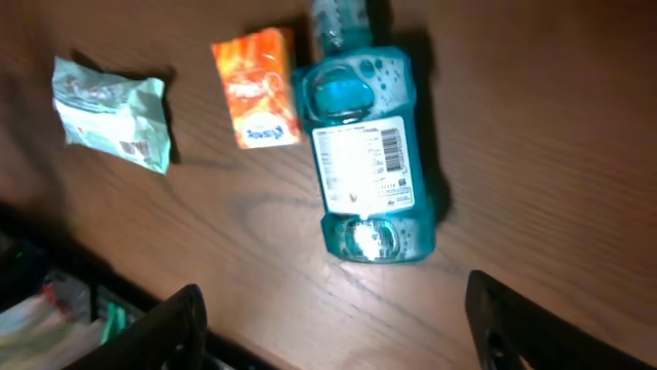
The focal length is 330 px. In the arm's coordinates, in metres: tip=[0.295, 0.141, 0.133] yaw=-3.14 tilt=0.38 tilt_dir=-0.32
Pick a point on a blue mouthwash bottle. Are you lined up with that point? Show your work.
Blue mouthwash bottle: at (364, 165)
Where the gripper would land: (394, 188)
Offset right in the image ≈ -0.018 m
Offset up in the image ≈ 0.013 m
Image right, in the arm's axes = (cos(yaw), sin(yaw)) = (cos(-3.14), sin(-3.14)) = (-1.000, -0.002)
Image up, in the arm's axes = (-sin(yaw), cos(yaw)) = (0.002, -1.000)
Move = offset right × image right + offset up × image up = -0.018 × (-1.000, -0.002) + 0.013 × (0.002, -1.000) = (0.018, -0.013) m
Goal = tip + move = (0.295, 0.141) + (0.018, -0.013) = (0.313, 0.128) m
Length of the move = √(0.018² + (-0.013)²) = 0.022 m
Lined up (within 0.02 m)? 0.022 ≥ 0.02, so no
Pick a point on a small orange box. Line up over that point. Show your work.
Small orange box: at (255, 86)
Where the gripper would land: (394, 188)
Offset right in the image ≈ -0.094 m
Offset up in the image ≈ 0.056 m
Image right, in the arm's axes = (cos(yaw), sin(yaw)) = (cos(-3.14), sin(-3.14)) = (-1.000, -0.002)
Image up, in the arm's axes = (-sin(yaw), cos(yaw)) = (0.002, -1.000)
Move = offset right × image right + offset up × image up = -0.094 × (-1.000, -0.002) + 0.056 × (0.002, -1.000) = (0.094, -0.056) m
Goal = tip + move = (0.295, 0.141) + (0.094, -0.056) = (0.389, 0.085) m
Length of the move = √(0.094² + (-0.056)²) = 0.109 m
Lined up before the move (within 0.02 m)? 0.109 ≥ 0.02, so no
